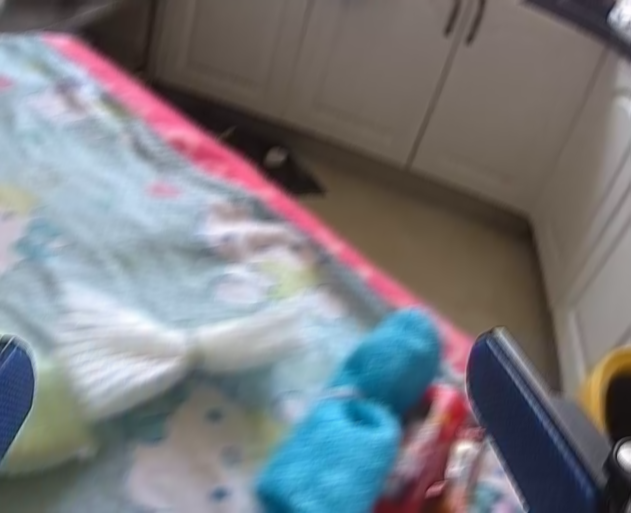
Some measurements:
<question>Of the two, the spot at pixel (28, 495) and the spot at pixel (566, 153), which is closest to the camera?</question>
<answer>The spot at pixel (28, 495).</answer>
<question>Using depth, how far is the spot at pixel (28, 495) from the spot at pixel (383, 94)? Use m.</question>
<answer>1.44 metres.</answer>
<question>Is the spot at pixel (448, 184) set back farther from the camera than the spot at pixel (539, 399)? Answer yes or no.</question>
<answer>Yes.</answer>
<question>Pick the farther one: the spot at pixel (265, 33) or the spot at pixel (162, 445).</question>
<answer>The spot at pixel (265, 33).</answer>
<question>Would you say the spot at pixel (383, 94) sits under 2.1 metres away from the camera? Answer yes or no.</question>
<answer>Yes.</answer>
